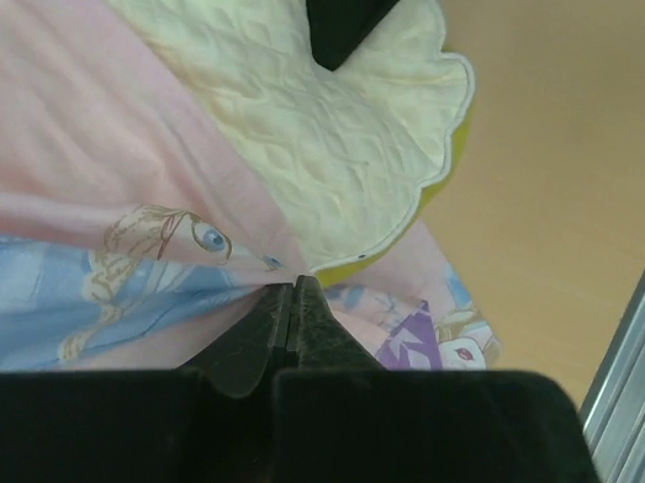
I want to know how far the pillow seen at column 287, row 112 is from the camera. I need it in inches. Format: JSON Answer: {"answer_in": 9.1}
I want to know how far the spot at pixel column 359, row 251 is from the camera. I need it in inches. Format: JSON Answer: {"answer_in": 9.6}
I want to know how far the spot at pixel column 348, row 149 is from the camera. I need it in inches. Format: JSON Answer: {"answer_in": 9.4}
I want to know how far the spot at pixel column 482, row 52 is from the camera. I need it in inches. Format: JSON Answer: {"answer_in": 11.2}
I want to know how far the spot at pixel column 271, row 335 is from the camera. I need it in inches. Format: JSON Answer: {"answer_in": 3.7}
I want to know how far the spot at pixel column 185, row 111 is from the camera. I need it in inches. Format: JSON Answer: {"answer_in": 8.4}
